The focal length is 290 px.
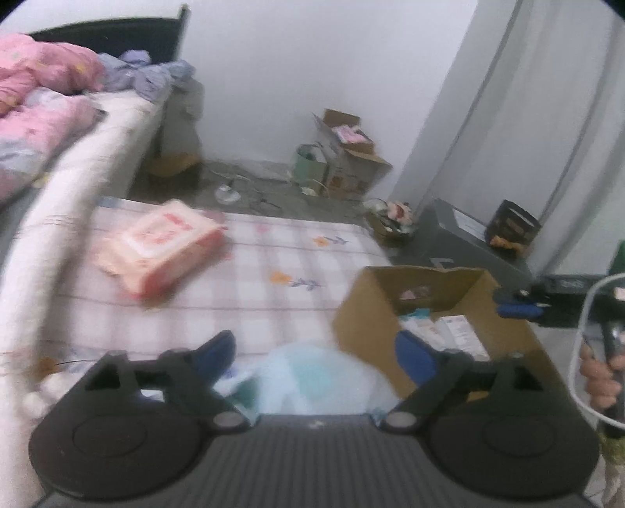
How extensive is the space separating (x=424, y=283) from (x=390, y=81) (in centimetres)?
160.9

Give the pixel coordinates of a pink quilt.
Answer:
[34, 102]

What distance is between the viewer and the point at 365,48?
142.5cm

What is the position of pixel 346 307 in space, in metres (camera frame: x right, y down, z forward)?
(0.037, 0.054, 0.372)

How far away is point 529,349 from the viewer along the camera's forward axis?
36.2cm

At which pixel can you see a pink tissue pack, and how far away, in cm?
(163, 246), 34.6 cm

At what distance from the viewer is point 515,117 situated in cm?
108.7

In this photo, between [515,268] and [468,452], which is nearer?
[468,452]

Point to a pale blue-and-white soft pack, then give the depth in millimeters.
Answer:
(312,377), 234 millimeters

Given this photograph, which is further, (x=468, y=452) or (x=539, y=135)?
(x=539, y=135)

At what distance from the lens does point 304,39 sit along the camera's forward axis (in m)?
1.32

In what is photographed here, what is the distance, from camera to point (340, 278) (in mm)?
500

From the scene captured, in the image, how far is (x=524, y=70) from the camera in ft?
3.17

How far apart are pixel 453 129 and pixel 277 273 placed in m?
1.46

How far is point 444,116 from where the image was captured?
4.287 ft

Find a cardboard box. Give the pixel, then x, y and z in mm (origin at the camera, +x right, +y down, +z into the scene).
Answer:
(363, 313), at (55, 56, 338)

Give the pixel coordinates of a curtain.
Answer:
(547,117)

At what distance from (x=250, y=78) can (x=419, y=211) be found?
4.311 ft

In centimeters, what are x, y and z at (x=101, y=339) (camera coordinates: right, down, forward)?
(-25.8, 8.7, 26.8)

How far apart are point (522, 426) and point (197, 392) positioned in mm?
84

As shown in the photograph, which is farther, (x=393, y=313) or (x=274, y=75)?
(x=274, y=75)

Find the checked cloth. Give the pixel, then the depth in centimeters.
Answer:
(273,250), 49.8 centimeters

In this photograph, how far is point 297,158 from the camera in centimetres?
170.4
